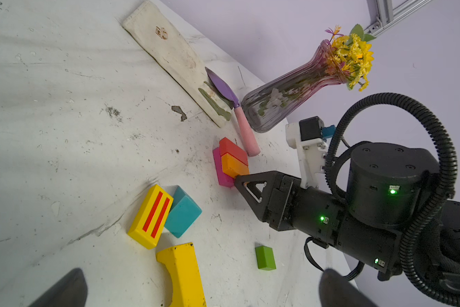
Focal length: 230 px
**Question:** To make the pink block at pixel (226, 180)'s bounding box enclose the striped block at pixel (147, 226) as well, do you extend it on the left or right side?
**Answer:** left

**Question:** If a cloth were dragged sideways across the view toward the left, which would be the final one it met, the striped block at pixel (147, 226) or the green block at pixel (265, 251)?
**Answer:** the striped block

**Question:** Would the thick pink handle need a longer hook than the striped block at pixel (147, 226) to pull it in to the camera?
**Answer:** yes

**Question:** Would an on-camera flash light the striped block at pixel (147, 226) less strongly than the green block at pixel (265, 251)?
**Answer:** no

